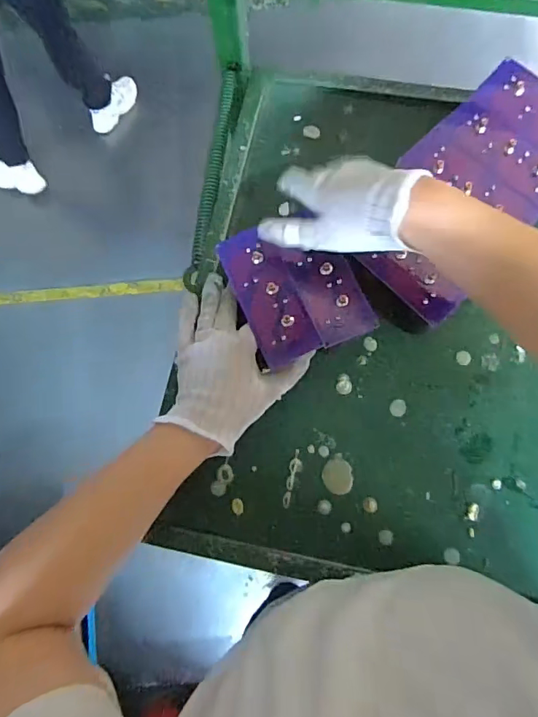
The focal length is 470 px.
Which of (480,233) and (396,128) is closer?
(480,233)

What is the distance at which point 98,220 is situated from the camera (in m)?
2.155

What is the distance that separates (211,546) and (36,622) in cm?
14.4

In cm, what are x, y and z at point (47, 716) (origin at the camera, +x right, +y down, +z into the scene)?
(-12.8, 20.7, 26.9)

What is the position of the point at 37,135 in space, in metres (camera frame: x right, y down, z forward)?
(-0.890, -0.860, 1.794)

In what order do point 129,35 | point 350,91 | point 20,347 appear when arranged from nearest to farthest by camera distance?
point 350,91 < point 20,347 < point 129,35

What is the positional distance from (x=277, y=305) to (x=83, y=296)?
4.592 feet

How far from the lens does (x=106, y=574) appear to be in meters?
0.368

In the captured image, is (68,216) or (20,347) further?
(68,216)

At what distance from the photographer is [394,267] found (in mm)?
432

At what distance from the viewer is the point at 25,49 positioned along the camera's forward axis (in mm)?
1598

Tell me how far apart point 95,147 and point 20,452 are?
1.264 metres

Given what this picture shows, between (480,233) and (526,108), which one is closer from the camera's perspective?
(480,233)

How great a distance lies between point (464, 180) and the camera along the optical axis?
0.459 m

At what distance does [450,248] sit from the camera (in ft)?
1.115

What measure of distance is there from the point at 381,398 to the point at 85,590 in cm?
30.1

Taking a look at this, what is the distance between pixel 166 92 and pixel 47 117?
512 mm

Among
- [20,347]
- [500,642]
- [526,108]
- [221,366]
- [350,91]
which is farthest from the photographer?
[20,347]

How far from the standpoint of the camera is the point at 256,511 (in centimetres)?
43.0

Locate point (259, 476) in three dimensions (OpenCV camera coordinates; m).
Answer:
(-0.009, 0.111, 0.440)

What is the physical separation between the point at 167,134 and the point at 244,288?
6.414ft

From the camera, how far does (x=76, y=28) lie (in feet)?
5.447

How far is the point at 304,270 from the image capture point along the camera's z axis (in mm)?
438
